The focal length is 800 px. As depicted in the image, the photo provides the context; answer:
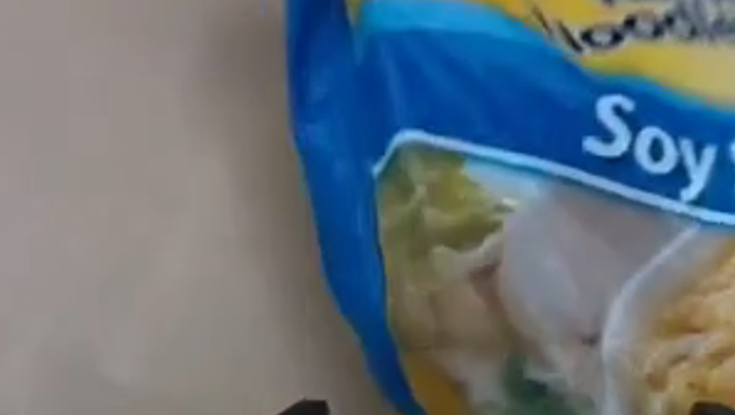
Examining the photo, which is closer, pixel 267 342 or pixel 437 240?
pixel 437 240

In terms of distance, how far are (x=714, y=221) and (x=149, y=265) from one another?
0.085 metres

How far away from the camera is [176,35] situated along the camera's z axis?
5.69 inches

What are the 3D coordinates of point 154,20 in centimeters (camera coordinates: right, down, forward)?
(-3.6, -3.1, 14.4)

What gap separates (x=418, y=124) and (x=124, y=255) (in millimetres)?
51

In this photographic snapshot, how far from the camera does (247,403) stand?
122mm

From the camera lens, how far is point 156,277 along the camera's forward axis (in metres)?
0.126

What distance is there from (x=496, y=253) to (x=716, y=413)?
3.4 cm

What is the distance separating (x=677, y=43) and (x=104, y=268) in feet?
0.304

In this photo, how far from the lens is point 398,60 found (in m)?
0.109

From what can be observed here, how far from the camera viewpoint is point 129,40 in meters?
0.142

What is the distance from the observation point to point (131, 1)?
0.145m

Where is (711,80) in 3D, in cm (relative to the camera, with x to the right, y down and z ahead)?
(5.2, -1.9, 11.8)

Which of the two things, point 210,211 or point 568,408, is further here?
point 210,211

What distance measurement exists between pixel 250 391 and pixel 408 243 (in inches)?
1.46

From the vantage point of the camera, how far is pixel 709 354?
10.7 cm

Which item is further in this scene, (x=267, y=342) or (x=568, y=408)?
(x=267, y=342)

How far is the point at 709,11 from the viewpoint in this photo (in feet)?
0.403

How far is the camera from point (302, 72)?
120 millimetres

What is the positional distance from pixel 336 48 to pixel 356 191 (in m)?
0.021

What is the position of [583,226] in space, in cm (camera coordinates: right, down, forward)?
(3.0, 0.3, 10.7)
